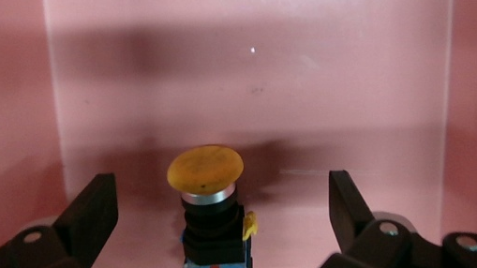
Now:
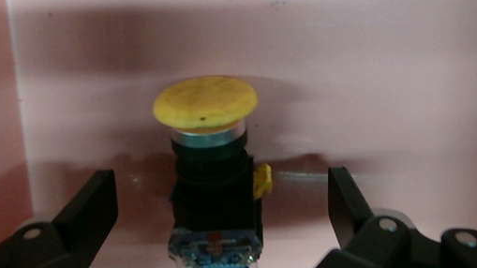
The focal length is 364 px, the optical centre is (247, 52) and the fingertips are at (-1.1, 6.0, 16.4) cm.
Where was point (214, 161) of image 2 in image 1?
[212, 214]
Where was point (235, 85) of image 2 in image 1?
[227, 155]
